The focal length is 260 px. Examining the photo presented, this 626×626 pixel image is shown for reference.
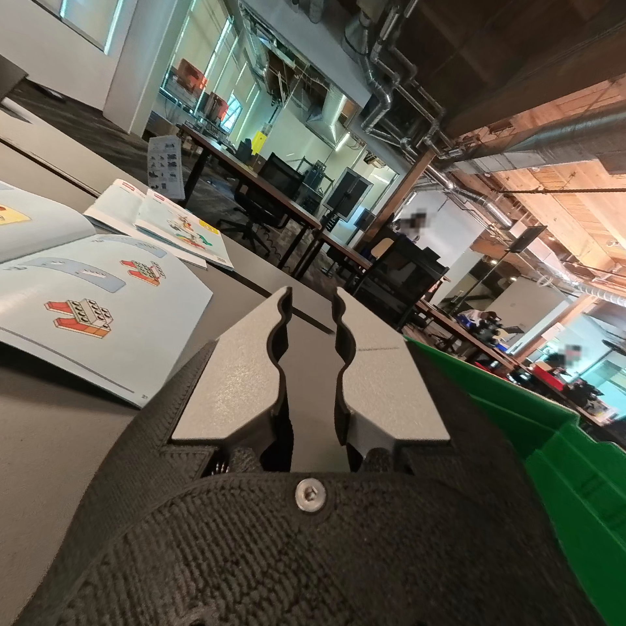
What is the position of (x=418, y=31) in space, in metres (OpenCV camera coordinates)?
(1.279, -3.421, 3.195)

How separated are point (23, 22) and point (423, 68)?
4.608 m

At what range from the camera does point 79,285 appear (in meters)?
0.170

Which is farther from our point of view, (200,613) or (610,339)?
(610,339)

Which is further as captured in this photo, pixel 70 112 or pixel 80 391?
pixel 70 112

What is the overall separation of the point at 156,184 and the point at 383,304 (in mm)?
2007

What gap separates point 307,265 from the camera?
261.3 cm

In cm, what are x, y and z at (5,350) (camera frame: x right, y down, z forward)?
(-15.4, 1.8, 13.1)

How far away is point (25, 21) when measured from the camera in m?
2.647

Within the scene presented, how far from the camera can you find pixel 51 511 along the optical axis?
0.098 meters

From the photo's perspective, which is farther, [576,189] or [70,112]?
[576,189]

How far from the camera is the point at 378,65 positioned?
3.645 m

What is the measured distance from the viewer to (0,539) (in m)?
0.087

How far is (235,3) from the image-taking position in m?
4.731

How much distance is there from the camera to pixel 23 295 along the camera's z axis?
0.469ft

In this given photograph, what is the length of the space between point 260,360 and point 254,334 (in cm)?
1.5

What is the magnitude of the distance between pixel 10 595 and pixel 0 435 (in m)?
0.057

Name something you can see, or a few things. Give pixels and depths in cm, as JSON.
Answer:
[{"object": "open instruction booklet", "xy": [98, 305], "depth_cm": 16.8}]
